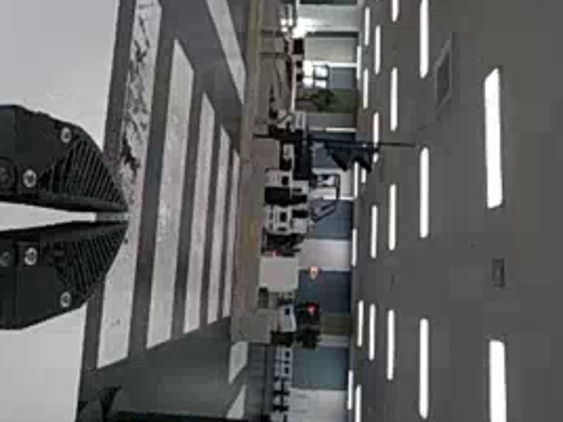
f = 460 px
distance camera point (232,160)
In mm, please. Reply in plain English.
Point (232,160) is at a depth of 5946 mm.

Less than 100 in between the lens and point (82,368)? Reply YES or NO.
YES

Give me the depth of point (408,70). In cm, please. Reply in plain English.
The distance between the lens and point (408,70) is 806.4 cm.

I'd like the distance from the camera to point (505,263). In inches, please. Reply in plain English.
Point (505,263) has a depth from the camera of 153.3 in.

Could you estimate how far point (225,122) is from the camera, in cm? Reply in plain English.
The range from the camera to point (225,122) is 540.4 cm.

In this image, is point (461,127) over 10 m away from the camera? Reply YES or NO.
NO

